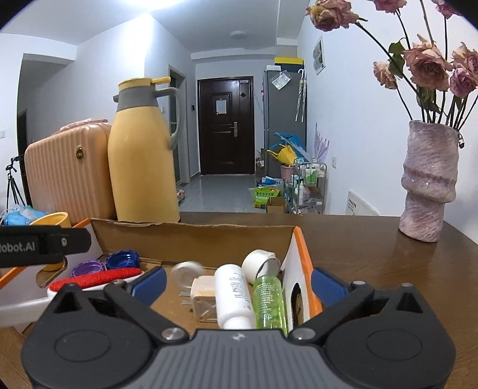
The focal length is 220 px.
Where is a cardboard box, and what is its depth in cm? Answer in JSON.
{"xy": [276, 204], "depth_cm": 212.2}
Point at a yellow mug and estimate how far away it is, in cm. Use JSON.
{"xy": [50, 220], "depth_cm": 31.8}
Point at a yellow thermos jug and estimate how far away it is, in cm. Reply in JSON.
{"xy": [142, 143], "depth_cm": 36.8}
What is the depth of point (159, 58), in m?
2.44
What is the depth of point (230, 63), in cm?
382.0
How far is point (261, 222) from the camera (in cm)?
46.8
